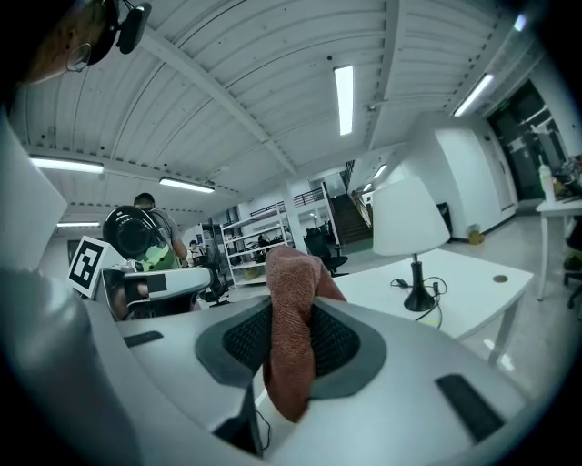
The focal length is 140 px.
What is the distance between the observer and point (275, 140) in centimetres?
238.4

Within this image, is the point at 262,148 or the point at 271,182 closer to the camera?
the point at 262,148

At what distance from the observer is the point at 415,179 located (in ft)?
0.87

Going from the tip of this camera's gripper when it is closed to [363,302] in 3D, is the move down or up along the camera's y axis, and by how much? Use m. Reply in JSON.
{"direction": "down", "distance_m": 0.236}

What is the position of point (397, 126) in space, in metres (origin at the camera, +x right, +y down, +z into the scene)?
(2.407, -2.369, 2.228)

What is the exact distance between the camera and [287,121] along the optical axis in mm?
1954

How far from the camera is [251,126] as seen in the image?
166.2 centimetres

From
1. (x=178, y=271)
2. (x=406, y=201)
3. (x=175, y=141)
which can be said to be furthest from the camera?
(x=175, y=141)

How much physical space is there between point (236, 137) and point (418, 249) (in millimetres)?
2726

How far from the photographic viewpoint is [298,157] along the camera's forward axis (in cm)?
319.1

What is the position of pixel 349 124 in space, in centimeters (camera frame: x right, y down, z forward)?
(86.2, -159.3, 169.0)

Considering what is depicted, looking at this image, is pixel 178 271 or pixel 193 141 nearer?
pixel 178 271

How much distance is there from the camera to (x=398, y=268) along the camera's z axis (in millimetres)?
628

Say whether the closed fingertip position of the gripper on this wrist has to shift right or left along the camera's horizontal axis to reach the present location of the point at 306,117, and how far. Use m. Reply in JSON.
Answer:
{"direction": "right", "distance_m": 0.250}

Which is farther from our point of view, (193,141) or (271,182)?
(271,182)

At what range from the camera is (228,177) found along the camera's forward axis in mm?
3193

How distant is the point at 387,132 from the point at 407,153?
1.04 m

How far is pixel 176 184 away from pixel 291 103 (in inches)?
93.83

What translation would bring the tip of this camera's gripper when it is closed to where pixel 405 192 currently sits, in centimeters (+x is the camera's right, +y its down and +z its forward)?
(28.4, -14.4, 17.1)

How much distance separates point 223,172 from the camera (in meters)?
2.93

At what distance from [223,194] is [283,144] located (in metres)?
2.24

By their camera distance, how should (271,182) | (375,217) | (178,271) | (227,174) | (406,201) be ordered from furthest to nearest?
1. (271,182)
2. (227,174)
3. (375,217)
4. (406,201)
5. (178,271)

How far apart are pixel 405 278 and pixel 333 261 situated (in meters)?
2.08

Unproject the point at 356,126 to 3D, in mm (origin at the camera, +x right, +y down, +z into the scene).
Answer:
(1327, -2136, 2288)

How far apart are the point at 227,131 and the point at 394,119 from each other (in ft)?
10.77

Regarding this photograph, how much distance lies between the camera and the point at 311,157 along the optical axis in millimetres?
3323

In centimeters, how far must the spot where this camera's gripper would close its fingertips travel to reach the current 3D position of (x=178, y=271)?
12.6
